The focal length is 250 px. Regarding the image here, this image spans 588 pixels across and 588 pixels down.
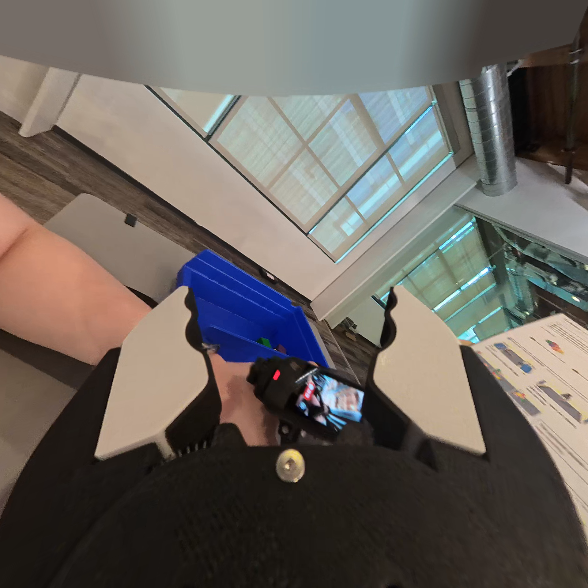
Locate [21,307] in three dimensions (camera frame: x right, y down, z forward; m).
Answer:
(-0.230, 0.011, 0.208)

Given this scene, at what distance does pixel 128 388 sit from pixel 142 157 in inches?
112.30

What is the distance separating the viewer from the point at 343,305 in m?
3.93

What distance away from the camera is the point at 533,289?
442.5 centimetres

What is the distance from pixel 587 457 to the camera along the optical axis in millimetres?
352

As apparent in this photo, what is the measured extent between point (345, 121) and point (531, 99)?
1.99 meters

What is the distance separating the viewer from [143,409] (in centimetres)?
6.5

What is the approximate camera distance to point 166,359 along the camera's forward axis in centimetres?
8.0

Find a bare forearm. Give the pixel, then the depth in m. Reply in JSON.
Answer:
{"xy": [57, 286], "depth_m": 0.218}

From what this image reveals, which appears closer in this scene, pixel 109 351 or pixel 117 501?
pixel 117 501

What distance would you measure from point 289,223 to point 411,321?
3119mm

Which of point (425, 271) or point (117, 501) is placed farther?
point (425, 271)

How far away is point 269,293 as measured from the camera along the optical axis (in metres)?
0.59

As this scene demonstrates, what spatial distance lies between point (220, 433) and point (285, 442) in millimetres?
157

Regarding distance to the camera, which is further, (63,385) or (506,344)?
(506,344)

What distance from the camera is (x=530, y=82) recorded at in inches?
98.34

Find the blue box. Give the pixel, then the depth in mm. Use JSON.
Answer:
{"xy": [248, 305], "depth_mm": 577}

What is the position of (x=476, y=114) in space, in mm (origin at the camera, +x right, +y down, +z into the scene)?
(1671, -1646, 2260)

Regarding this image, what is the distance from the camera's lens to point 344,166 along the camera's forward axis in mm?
2911

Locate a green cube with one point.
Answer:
(263, 341)
